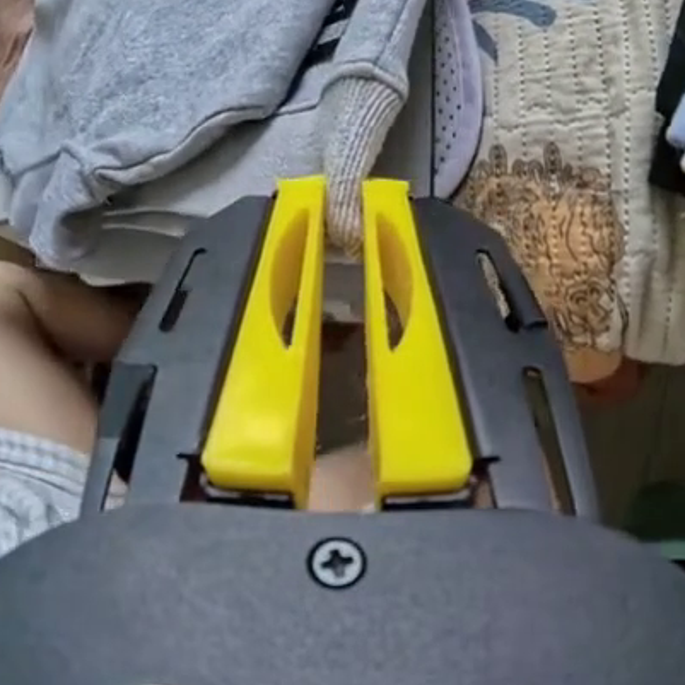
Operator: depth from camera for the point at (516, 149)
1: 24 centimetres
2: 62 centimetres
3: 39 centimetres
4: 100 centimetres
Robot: 1
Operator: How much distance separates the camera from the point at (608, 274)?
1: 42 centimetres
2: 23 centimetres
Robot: 2
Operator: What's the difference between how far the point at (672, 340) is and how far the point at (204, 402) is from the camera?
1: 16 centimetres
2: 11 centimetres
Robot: 1
